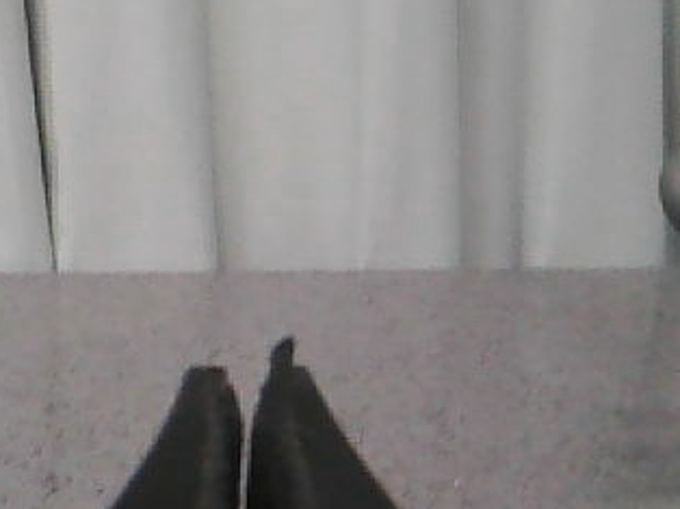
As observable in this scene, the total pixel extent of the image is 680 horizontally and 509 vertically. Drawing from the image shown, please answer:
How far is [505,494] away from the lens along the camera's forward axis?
1.515ft

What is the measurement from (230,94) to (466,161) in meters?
0.16

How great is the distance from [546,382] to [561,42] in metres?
0.22

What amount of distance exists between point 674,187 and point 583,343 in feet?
0.77

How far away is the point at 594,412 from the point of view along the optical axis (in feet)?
1.74

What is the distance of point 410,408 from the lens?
20.82 inches

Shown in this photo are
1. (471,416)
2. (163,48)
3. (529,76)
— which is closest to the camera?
(471,416)

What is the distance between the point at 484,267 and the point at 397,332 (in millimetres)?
138

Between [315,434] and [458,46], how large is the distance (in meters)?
0.59

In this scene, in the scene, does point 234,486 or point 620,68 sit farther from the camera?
point 620,68

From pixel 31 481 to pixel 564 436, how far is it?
0.780 feet

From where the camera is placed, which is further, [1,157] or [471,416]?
[1,157]

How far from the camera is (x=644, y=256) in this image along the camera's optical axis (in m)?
0.73

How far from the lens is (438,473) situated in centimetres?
47.4

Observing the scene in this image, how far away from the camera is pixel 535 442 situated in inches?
19.79

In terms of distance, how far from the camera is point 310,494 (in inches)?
3.45

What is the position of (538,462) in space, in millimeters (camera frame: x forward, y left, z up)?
(487, -85, -89)

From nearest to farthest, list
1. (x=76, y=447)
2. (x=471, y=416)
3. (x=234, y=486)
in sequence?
(x=234, y=486) → (x=76, y=447) → (x=471, y=416)

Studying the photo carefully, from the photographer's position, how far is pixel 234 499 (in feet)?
0.29

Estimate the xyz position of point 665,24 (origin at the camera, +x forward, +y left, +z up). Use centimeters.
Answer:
(70.2, -21.0, 14.9)

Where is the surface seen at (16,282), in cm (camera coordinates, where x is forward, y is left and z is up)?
(65.6, 20.1, -1.8)

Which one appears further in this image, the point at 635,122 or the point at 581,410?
the point at 635,122

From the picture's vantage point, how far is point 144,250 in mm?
678
